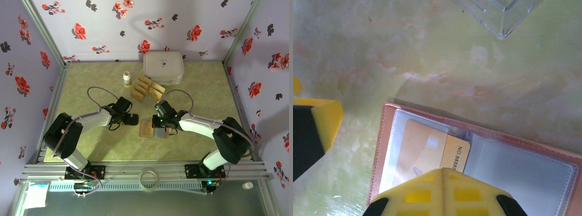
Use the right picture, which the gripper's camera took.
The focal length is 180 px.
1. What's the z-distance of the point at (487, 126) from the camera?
About 13 cm.
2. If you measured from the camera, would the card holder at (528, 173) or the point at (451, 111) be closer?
The card holder at (528, 173).
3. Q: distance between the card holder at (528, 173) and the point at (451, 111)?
About 7 cm.
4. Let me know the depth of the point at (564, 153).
About 11 cm.
